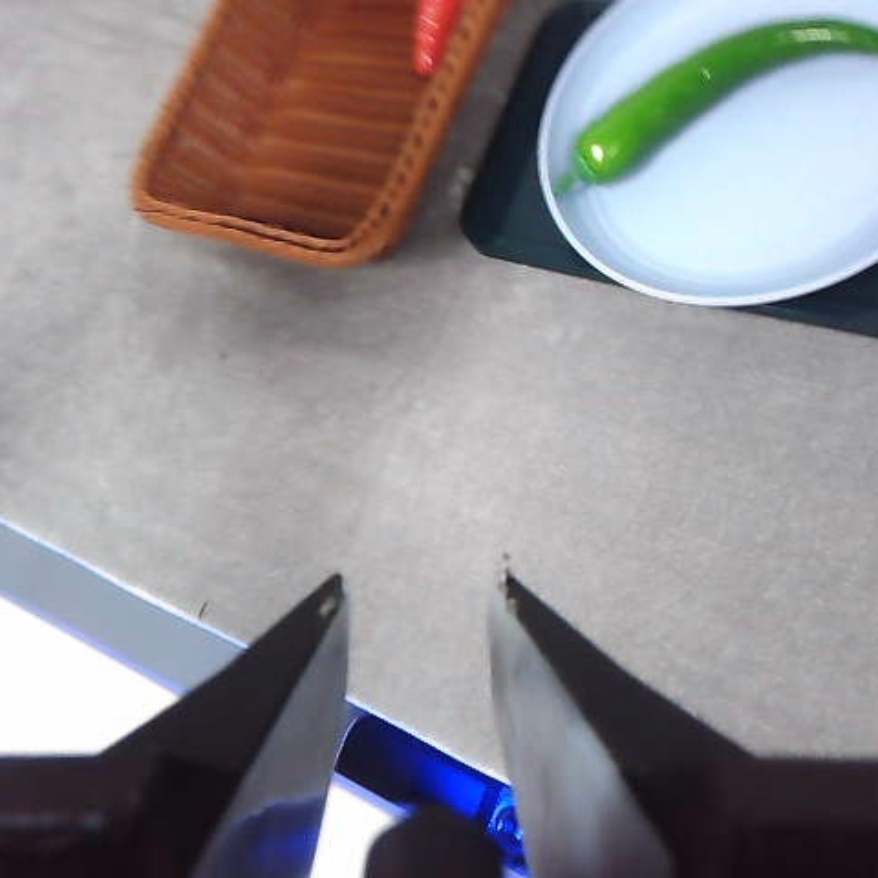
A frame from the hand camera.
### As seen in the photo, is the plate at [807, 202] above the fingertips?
yes

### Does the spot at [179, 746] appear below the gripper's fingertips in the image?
yes

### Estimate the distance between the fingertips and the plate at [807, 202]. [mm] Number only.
356

